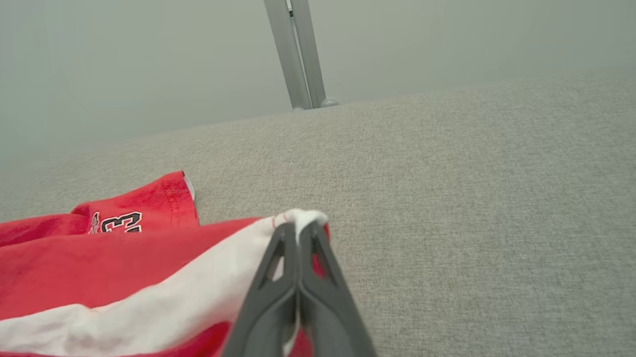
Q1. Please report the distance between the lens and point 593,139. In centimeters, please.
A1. Point 593,139 lies at roughly 27.4 cm from the camera.

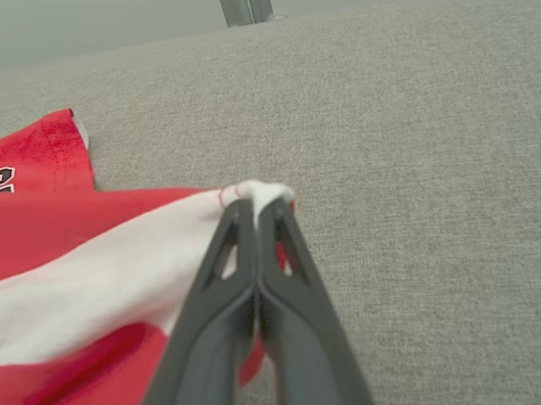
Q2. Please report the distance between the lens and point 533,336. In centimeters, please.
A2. Point 533,336 lies at roughly 16.7 cm from the camera.

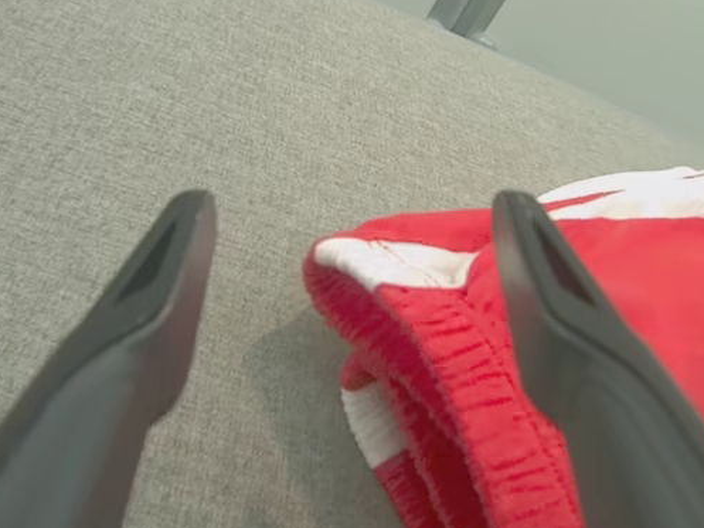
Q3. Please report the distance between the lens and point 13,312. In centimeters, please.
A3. Point 13,312 lies at roughly 16.7 cm from the camera.

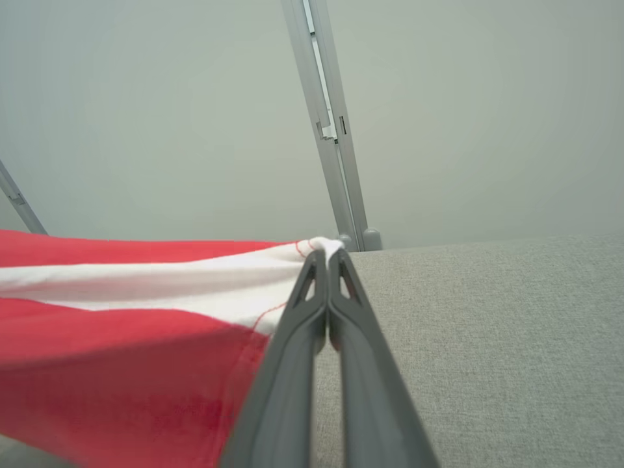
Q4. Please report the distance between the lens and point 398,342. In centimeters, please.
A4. Point 398,342 lies at roughly 27.2 cm from the camera.

